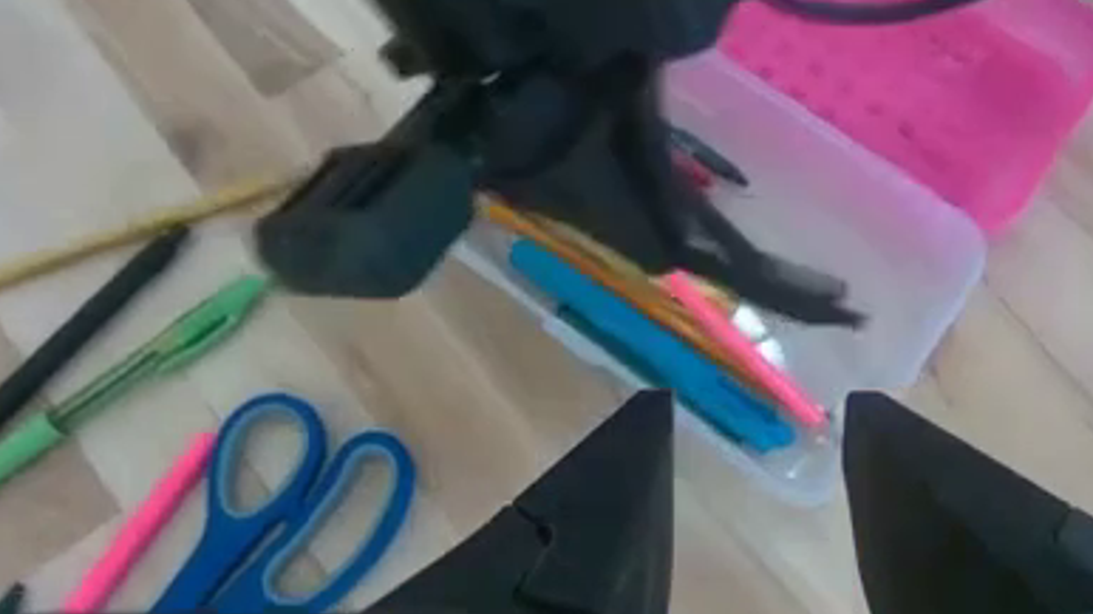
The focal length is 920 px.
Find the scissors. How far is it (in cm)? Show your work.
Position in the image: (253, 541)
Edges: (206, 497), (379, 561)
Size in the image = √((379 − 206)² + (561 − 497)²) = 184 px
True size ≈ 6.6 cm
Distance from the camera = focal length × true size / size in the image = 920 × 6.6 / 184 = 33.0 cm
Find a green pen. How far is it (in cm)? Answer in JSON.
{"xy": [213, 318], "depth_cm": 35.4}
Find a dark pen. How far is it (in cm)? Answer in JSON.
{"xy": [26, 380], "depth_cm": 34.0}
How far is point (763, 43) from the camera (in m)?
0.43
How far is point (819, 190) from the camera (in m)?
0.39
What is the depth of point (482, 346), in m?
0.37
